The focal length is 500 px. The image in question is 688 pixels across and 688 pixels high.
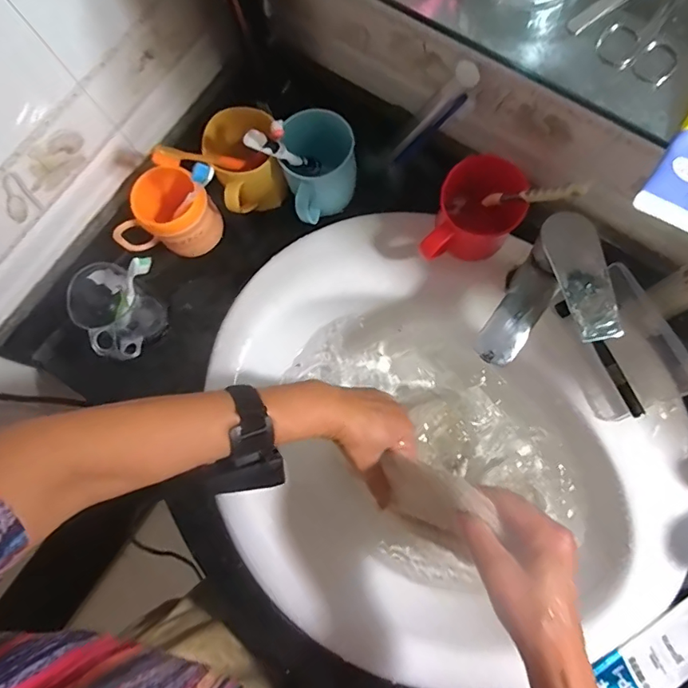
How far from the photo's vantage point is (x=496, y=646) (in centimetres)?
51.5

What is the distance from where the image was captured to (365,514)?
0.767 m

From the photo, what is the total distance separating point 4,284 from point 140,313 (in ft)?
0.438

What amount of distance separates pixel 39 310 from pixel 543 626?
0.569m

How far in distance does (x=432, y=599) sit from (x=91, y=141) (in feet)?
1.932

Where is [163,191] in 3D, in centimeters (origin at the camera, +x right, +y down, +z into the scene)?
(-20.4, -17.3, 56.3)

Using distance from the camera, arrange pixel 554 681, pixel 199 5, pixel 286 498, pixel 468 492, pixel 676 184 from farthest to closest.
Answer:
pixel 286 498 → pixel 199 5 → pixel 468 492 → pixel 554 681 → pixel 676 184

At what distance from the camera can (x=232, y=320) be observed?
22.73 inches

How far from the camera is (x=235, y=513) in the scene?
1.847ft

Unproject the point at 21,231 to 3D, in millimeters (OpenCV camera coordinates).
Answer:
(-318, -113, 501)

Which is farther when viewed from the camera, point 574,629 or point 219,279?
point 219,279

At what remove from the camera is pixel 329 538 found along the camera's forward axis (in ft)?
2.554

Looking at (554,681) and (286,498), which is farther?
(286,498)

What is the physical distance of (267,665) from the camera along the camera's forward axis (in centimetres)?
60.8

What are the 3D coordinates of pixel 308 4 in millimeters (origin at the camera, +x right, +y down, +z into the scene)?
(-36, -340, 477)

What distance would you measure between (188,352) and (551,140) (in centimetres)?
46.2

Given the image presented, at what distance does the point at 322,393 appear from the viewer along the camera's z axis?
46.0 centimetres

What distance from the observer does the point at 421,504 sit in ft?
1.482

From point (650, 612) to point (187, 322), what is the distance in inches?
22.66

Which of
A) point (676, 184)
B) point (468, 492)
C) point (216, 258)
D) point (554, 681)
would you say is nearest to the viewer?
point (676, 184)

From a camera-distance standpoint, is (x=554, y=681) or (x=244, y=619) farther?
(x=244, y=619)

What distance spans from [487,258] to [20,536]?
1.601 ft

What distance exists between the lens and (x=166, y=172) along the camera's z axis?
21.75 inches
